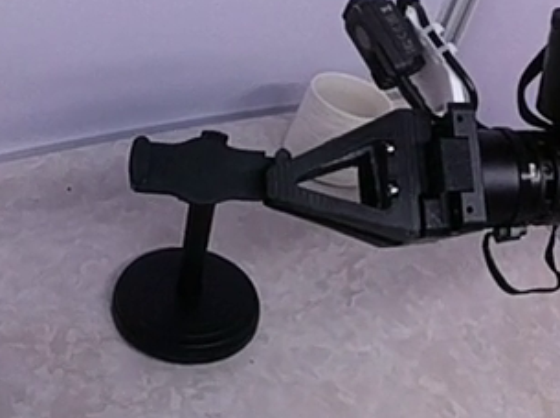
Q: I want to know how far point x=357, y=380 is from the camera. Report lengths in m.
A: 0.485
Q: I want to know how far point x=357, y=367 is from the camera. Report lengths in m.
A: 0.494
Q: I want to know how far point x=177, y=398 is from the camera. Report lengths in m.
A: 0.431
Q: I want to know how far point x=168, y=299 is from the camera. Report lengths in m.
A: 0.476
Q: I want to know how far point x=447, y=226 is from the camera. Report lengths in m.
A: 0.319
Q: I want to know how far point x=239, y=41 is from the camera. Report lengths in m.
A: 0.697
